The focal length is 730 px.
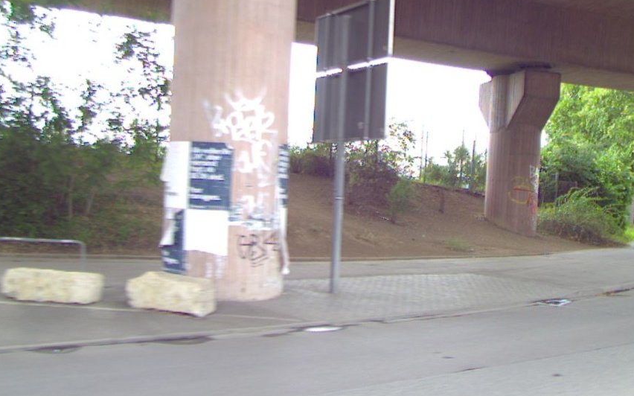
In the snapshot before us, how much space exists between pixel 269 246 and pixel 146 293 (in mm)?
2223

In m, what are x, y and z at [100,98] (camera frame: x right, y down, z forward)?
(-5.43, -2.37, 18.25)

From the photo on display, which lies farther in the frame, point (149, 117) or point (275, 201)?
point (149, 117)

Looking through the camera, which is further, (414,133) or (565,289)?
(414,133)

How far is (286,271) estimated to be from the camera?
14317mm

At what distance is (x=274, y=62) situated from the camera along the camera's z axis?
37.8 ft

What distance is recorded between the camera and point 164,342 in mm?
7920

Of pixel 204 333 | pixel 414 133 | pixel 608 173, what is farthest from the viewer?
pixel 608 173

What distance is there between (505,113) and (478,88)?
273cm

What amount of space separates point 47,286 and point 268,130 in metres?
3.95

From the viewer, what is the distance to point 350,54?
12.8m

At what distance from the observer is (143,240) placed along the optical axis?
1684 cm

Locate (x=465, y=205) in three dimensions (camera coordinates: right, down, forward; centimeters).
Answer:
(596, 33, 2973)

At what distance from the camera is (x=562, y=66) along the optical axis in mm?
29328

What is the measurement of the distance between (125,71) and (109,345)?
1155 centimetres

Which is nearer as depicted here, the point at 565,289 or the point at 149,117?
the point at 565,289

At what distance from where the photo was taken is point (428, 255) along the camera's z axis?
1840cm

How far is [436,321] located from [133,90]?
1038 centimetres

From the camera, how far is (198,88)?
36.6ft

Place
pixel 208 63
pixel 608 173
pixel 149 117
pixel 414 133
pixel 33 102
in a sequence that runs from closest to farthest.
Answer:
1. pixel 208 63
2. pixel 33 102
3. pixel 149 117
4. pixel 414 133
5. pixel 608 173

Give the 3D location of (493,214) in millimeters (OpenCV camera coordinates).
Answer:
(6834, 605, 28588)

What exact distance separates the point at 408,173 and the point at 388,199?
4.50 metres

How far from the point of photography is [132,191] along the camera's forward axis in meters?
19.9
